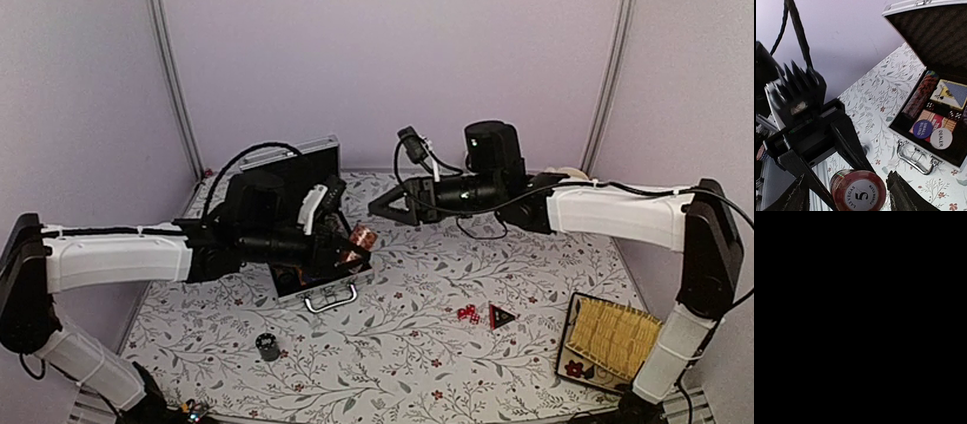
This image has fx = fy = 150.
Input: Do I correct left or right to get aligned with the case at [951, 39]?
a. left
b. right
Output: b.
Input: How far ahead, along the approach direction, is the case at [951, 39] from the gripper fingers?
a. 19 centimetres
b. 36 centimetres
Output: a.
